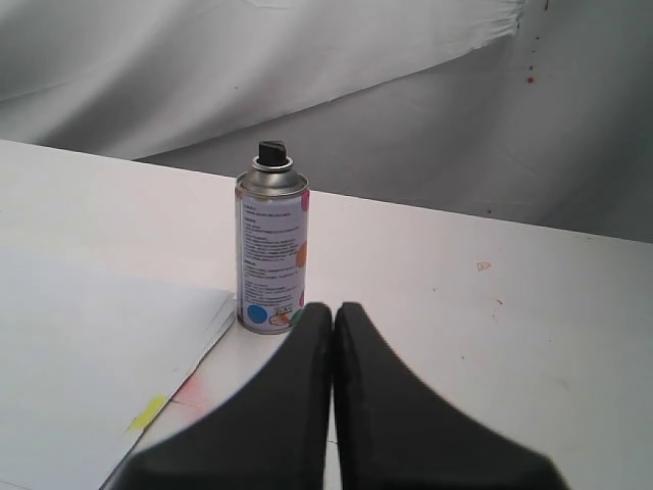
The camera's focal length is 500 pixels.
Input: What's the camera's distance to pixel 147,149?
Output: Approximately 1067 mm
Input: Next: pixel 420,48 or pixel 247,378, which is closer to the camera?
Output: Pixel 247,378
Input: Work out which of pixel 383,396 and pixel 183,200 is closer to the camera.
Output: Pixel 383,396
